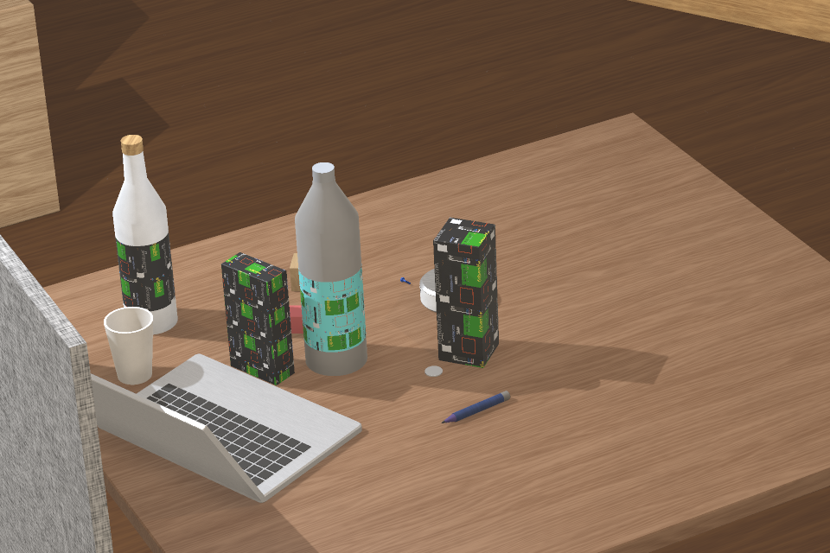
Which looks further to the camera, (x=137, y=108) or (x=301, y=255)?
(x=137, y=108)

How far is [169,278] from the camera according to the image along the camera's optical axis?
3.88 metres

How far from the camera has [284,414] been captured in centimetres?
369.1

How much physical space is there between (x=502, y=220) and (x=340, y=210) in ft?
1.71

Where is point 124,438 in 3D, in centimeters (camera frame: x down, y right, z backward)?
(22.1, -39.5, -367.1)

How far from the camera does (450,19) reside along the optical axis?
654.4 cm

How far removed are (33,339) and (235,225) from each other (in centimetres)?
274.5

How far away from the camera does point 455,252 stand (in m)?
3.70

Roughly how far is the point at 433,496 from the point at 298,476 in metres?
0.19

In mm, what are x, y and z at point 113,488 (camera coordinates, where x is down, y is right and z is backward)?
(282, -401, -3590)

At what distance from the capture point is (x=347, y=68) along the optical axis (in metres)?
6.34

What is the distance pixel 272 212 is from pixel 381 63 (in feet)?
2.35

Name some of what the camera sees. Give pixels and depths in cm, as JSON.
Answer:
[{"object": "bottle", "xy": [143, 241], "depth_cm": 381.8}, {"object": "marker", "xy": [478, 407], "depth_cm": 368.8}]

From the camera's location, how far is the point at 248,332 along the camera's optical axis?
12.332ft

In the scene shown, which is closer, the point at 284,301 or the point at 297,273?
the point at 284,301

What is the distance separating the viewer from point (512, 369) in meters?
3.78

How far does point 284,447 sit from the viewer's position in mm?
3623

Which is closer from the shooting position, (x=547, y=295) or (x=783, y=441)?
(x=783, y=441)
